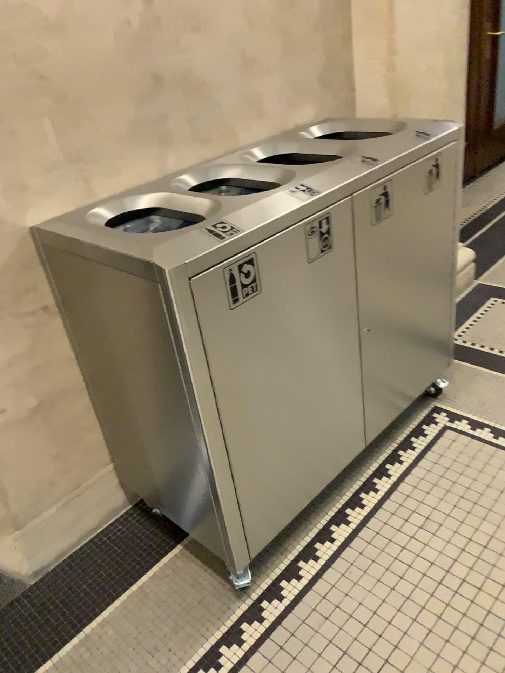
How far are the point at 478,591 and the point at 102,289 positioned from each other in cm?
124

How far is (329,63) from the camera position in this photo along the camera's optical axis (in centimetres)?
210

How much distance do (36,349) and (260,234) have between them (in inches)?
28.9

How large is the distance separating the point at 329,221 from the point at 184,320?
48 cm

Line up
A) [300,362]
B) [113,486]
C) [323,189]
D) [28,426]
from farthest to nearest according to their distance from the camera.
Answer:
1. [113,486]
2. [28,426]
3. [300,362]
4. [323,189]

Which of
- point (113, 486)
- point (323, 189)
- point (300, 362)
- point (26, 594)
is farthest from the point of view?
point (113, 486)

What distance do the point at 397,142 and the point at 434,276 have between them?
45 centimetres

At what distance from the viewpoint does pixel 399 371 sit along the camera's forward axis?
73.3 inches

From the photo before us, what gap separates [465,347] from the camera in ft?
8.00

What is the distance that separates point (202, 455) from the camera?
4.29ft

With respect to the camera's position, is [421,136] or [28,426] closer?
[28,426]

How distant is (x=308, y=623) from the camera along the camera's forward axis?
4.81ft

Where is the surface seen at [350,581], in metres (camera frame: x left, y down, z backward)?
(-0.27, 0.69, -1.56)

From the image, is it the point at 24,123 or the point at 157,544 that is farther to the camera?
the point at 157,544

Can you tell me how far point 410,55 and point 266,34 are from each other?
66 centimetres

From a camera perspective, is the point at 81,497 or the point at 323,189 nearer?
the point at 323,189

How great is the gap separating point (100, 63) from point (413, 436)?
5.08ft

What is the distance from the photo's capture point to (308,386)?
59.1 inches

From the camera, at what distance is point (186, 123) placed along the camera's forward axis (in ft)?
5.59

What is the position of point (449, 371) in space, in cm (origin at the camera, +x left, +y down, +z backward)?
(-78, 14, -223)

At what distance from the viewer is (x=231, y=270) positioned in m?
1.18

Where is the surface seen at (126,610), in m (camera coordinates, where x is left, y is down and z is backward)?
(0.36, 0.77, -1.57)

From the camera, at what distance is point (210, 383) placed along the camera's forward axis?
4.01ft
